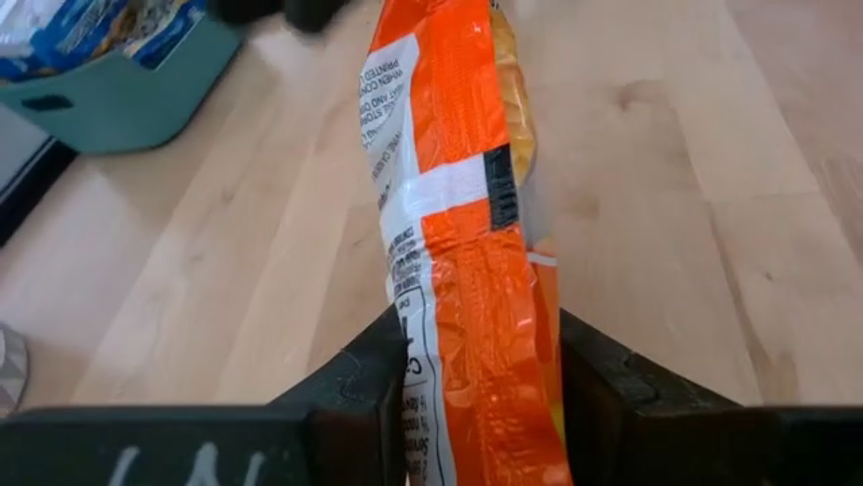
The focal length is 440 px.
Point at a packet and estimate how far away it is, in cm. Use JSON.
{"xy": [448, 134], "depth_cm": 7.8}
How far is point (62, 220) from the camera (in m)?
0.340
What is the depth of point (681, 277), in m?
0.187
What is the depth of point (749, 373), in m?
0.159
